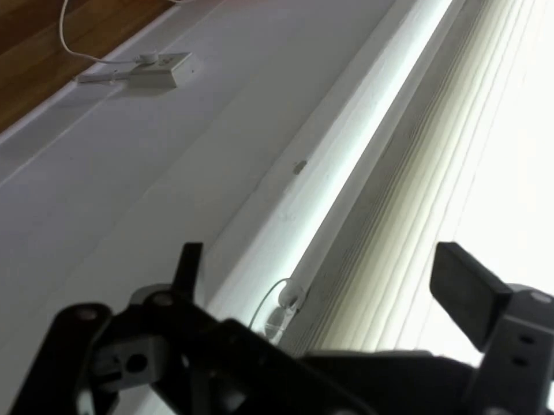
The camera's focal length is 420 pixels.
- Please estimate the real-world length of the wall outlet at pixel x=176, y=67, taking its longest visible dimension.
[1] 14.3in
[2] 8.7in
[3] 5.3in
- [3]
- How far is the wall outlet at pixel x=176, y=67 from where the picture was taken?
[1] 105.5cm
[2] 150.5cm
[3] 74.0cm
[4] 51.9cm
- [3]
